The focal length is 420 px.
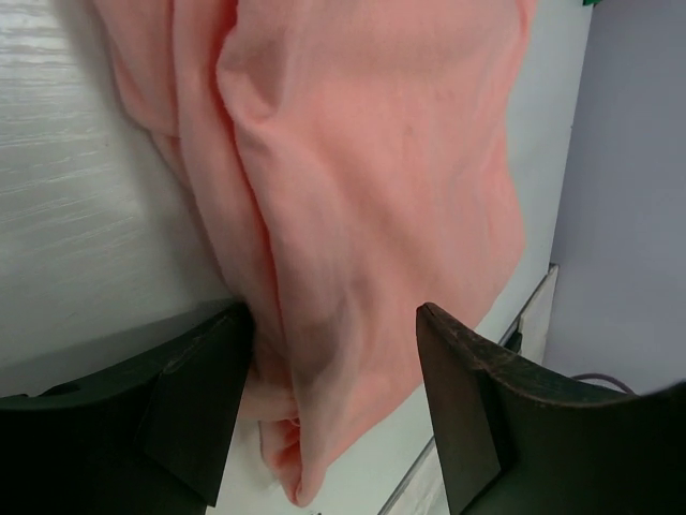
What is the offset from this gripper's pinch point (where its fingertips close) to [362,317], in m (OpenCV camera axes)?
(0.013, 0.005, 0.020)

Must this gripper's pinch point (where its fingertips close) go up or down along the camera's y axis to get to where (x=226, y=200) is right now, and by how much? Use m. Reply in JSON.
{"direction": "up", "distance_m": 0.033}

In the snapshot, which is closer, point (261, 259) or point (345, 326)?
point (261, 259)

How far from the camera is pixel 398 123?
151 mm

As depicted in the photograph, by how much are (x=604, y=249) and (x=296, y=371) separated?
634mm

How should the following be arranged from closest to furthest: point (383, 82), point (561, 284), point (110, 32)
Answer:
point (110, 32) < point (383, 82) < point (561, 284)

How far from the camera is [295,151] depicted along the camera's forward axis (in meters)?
0.12

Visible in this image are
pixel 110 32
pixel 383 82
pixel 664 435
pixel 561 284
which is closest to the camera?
pixel 664 435

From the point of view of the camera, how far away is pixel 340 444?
19.3cm

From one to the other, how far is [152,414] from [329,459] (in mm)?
123

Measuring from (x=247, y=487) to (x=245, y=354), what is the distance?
0.217 ft

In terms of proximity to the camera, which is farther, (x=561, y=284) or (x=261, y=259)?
(x=561, y=284)

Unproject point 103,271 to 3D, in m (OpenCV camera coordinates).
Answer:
(-0.062, 0.002, 0.107)

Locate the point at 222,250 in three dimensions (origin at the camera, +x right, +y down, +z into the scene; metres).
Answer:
(-0.035, -0.004, 0.120)

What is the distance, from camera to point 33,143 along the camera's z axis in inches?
3.51

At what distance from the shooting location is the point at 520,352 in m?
0.54

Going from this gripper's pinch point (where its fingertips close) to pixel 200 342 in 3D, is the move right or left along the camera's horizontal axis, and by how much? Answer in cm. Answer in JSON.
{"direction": "left", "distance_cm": 3.1}

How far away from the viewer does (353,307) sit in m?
0.16

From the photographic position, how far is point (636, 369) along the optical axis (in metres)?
0.66

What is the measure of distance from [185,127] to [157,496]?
8.1 cm

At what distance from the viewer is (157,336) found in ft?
0.40

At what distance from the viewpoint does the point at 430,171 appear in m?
0.18

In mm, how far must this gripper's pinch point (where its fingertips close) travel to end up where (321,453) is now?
64

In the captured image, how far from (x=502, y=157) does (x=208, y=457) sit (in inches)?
9.27

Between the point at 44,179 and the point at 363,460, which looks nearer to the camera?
the point at 44,179

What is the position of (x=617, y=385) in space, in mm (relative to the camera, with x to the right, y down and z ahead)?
(452, 203, 690)

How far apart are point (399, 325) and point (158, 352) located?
11.6 centimetres
